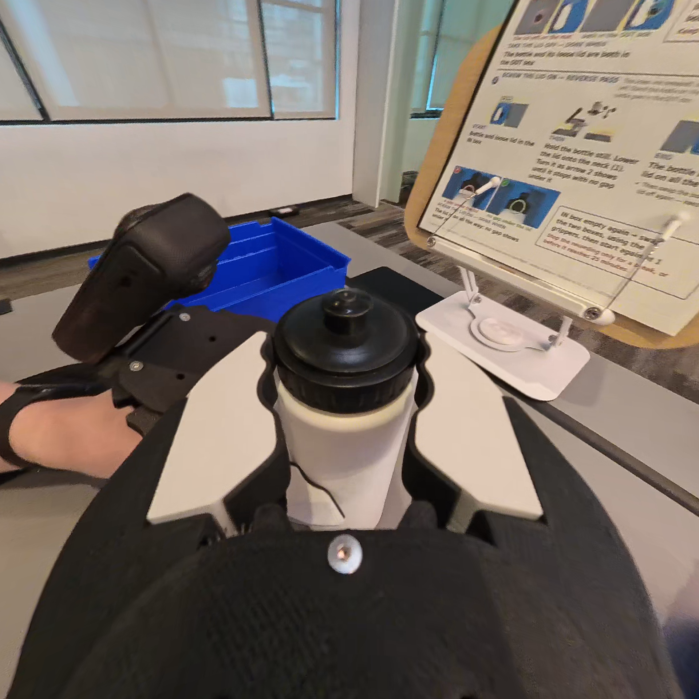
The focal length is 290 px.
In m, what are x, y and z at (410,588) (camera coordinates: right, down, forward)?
(0.010, 0.038, 0.046)

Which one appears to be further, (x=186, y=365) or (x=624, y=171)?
(x=624, y=171)

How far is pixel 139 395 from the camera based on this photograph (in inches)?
5.66

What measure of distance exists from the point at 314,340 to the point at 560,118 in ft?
1.150

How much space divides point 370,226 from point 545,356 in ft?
8.896

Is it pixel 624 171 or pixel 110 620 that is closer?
pixel 110 620

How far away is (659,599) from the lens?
228 mm

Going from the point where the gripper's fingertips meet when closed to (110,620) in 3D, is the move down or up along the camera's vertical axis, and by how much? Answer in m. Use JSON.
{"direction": "down", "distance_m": 0.048}

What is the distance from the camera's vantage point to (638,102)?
0.247 metres

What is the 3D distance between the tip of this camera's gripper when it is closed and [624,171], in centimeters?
30.6

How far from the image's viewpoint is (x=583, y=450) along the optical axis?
321mm

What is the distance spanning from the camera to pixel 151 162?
2.189 m

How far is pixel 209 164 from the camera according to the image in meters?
2.430

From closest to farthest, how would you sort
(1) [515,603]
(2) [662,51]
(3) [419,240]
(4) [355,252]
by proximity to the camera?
(1) [515,603]
(2) [662,51]
(3) [419,240]
(4) [355,252]

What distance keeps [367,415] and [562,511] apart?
7.3cm

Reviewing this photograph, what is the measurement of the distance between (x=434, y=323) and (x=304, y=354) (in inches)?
15.52

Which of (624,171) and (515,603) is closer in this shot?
(515,603)

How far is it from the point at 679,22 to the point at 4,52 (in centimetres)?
288.4

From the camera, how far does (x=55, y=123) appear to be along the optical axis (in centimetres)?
181.4

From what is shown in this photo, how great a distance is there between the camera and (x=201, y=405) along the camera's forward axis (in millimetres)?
87

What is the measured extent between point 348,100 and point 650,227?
11.598 feet

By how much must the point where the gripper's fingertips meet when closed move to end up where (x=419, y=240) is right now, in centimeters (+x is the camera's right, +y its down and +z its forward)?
(9.8, -14.5, 26.2)

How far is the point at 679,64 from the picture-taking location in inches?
9.03

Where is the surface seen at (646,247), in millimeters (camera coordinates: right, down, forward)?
(256, -88, 252)

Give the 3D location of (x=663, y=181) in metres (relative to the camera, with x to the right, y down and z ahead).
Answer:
(0.259, -0.138, 0.242)

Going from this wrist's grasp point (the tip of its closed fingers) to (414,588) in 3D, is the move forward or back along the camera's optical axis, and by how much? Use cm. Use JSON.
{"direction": "back", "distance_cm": 9.9}

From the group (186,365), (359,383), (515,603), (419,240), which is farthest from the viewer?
(419,240)
